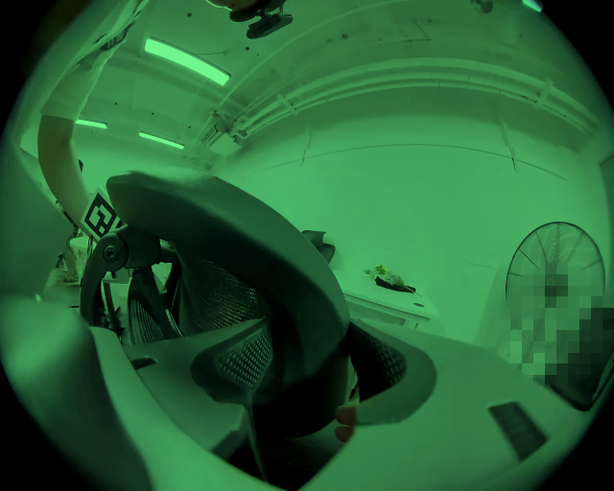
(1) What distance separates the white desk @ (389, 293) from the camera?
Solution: 3.1 feet
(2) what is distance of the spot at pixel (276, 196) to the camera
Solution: 7.3 feet
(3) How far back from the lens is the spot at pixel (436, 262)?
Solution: 3.4 feet
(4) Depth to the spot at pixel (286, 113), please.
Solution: 5.7 feet
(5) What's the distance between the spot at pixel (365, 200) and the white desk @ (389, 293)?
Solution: 3.2 feet
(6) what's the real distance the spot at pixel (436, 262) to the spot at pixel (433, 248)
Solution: 0.4 feet
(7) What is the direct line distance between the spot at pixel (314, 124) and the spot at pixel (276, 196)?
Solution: 4.5 feet
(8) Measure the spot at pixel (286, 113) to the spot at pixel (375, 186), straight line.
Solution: 5.8 feet
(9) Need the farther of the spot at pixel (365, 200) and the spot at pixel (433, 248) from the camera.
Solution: the spot at pixel (365, 200)
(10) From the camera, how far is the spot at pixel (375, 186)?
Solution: 4.6 feet
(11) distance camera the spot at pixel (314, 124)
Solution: 6.5 feet
